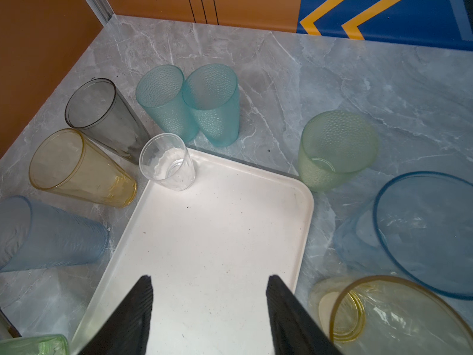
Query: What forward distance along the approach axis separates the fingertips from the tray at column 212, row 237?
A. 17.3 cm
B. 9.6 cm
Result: A
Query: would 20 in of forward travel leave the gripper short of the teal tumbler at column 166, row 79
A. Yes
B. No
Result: B
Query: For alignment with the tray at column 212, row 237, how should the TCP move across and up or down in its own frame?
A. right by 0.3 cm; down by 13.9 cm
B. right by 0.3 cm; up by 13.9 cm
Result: A
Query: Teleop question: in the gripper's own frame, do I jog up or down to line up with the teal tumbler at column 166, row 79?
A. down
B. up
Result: B
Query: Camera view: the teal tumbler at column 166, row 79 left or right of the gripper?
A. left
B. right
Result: A
